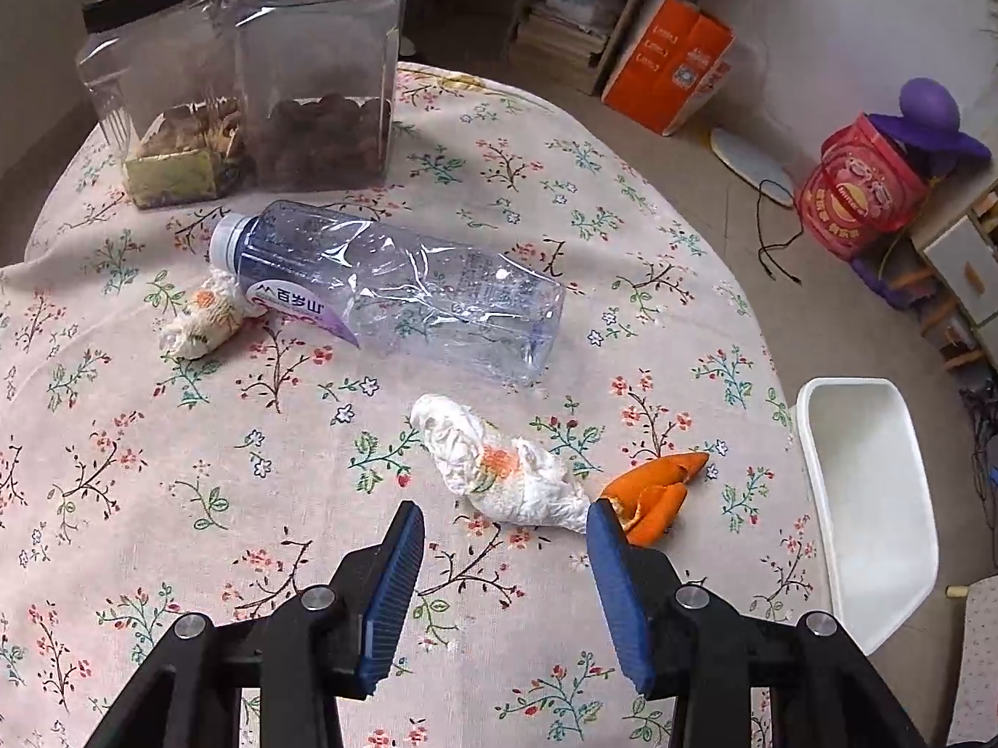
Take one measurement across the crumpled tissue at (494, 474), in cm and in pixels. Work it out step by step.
Physical span ≈ 3.7 cm
Edge pixels: (476, 509), (516, 436)
Span in the image = √((516 − 476)² + (509 − 436)²) = 83 px
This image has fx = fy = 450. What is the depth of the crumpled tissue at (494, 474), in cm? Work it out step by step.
Depth = focal length × physical span / span in the image = 450 × 3.7 / 83 = 20.1 cm
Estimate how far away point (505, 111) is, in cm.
31.5
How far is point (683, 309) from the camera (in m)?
0.279
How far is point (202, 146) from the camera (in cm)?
20.0
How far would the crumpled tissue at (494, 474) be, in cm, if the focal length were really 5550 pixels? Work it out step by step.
Depth = focal length × physical span / span in the image = 5550 × 3.7 / 83 = 247.4 cm
